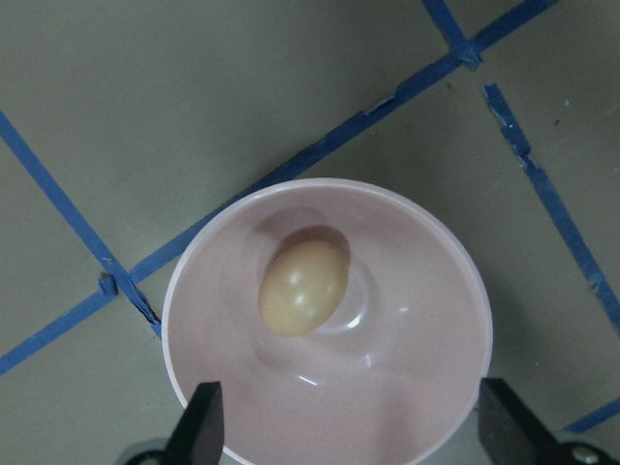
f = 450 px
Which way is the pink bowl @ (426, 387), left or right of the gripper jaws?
Right
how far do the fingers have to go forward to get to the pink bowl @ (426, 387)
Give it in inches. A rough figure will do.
3 in
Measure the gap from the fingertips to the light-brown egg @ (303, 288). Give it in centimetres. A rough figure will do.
8 cm
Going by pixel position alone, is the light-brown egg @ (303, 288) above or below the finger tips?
Above
